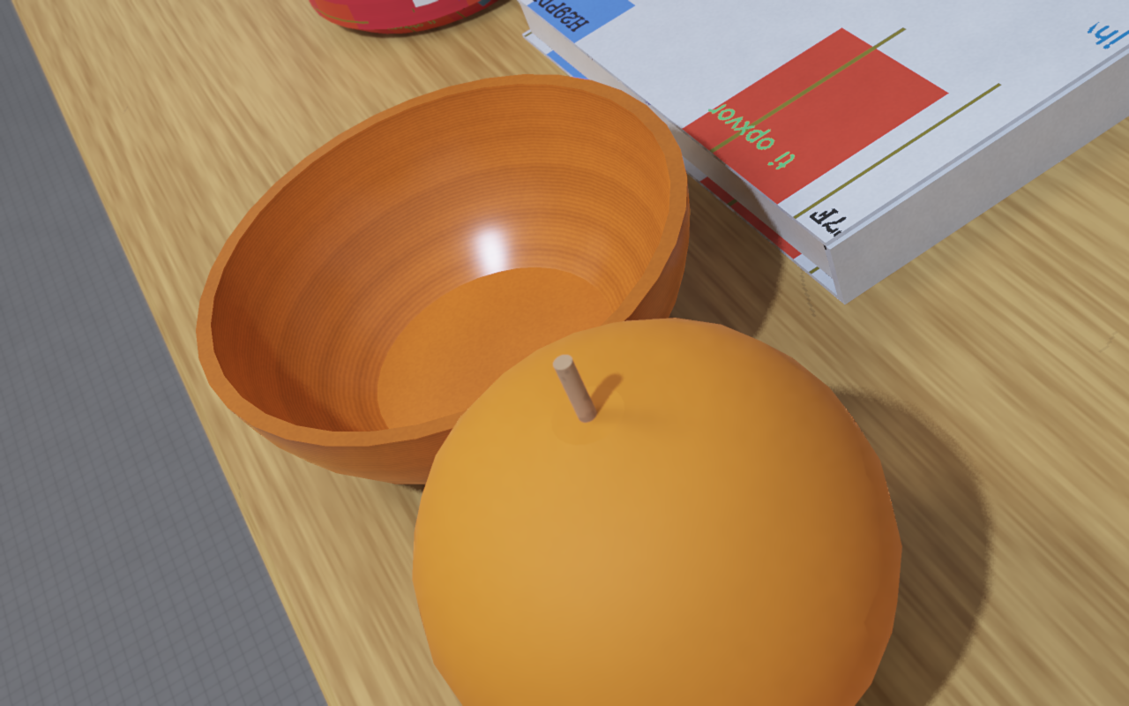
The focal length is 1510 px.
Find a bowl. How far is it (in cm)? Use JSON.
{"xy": [439, 264], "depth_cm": 31.2}
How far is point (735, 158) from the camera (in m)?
0.29
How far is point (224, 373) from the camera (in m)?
0.27
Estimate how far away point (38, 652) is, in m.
1.58
